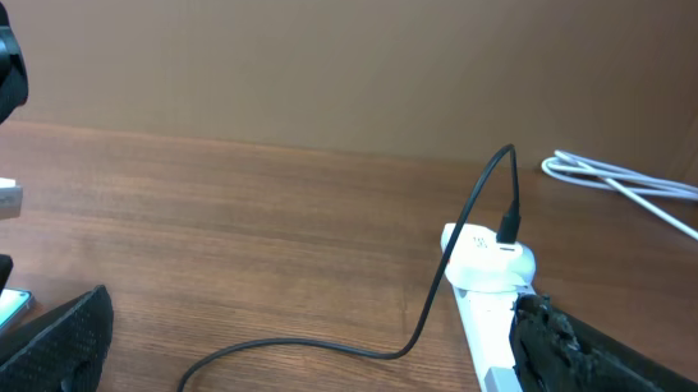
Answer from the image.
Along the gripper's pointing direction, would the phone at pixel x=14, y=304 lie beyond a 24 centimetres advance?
no

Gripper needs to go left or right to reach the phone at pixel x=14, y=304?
left

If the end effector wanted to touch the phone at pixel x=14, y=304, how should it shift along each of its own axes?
left: 23.0 centimetres; down: 16.0 centimetres; forward: 16.7 centimetres

